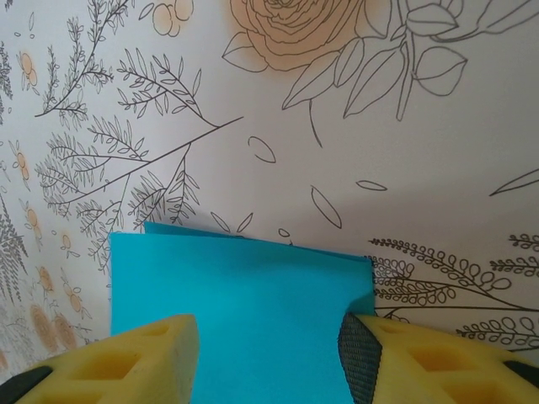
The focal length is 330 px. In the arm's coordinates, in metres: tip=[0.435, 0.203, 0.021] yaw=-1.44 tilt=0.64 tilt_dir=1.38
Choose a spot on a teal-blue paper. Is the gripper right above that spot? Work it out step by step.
Teal-blue paper: at (268, 302)
Where the gripper would land: (290, 314)
Error right in the picture ≈ -0.008 m
Error up in the picture ≈ 0.002 m
Picture right, in the arm's axes = (cos(yaw), sin(yaw)) = (cos(-1.44), sin(-1.44)) = (0.130, -0.991)
Picture up, in the arm's axes = (-sin(yaw), cos(yaw)) = (0.991, 0.130)
Move = error right · picture right + error up · picture up = -0.008 · (0.130, -0.991) + 0.002 · (0.991, 0.130) = (0.001, 0.008) m
Target = tip + move = (0.435, 0.203) + (0.001, 0.008) = (0.436, 0.211) m
Length of the move = √(0.001² + 0.008²) = 0.008 m
Lined up (within 0.02 m)? 0.008 < 0.02, so yes
